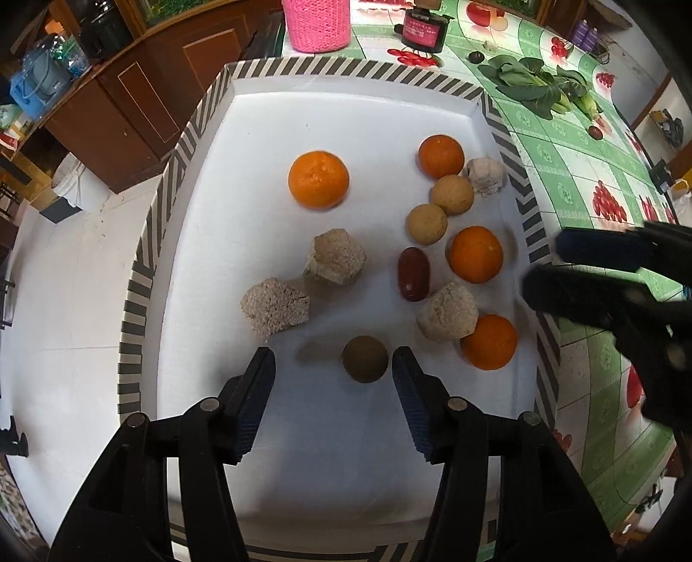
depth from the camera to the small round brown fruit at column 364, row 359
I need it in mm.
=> 119 millimeters
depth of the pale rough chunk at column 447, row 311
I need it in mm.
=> 123 millimeters
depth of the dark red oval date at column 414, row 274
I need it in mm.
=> 130 millimeters
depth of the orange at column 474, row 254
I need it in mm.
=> 123 millimeters
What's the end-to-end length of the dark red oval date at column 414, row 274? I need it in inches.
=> 1.1 inches
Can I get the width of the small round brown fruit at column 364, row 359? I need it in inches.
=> 0.9 inches
